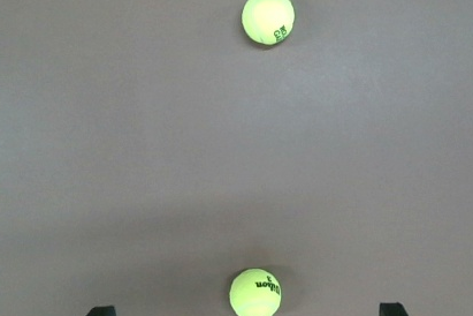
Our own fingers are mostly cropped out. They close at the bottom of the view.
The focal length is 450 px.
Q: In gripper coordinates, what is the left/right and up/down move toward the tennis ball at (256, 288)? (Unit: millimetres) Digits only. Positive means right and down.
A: -13, 160
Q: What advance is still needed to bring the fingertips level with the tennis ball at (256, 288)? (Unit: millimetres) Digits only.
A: 380
